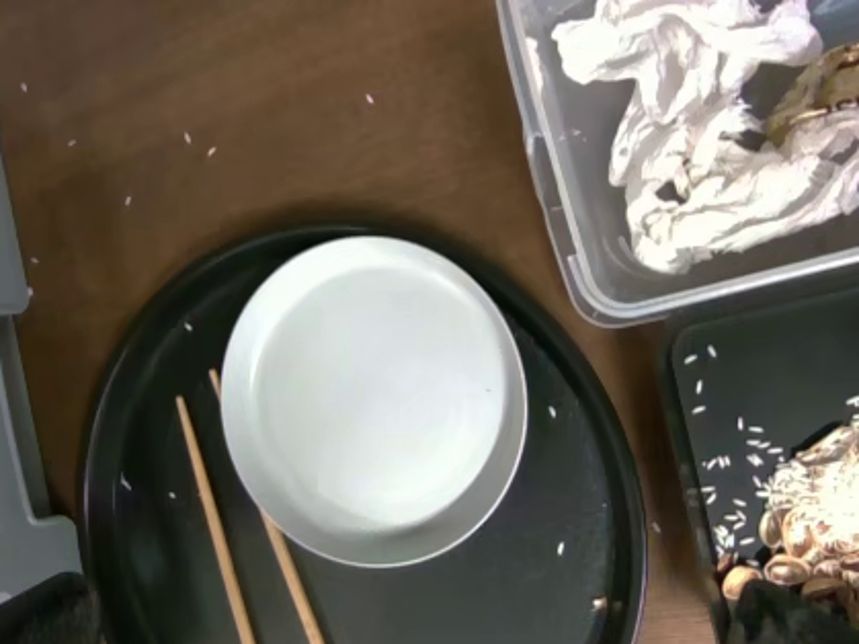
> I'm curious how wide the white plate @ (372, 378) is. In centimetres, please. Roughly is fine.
18 centimetres
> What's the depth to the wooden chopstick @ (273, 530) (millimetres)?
417 millimetres
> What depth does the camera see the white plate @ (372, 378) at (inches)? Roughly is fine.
15 inches
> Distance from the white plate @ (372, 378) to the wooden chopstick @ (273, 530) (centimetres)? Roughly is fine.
12 centimetres
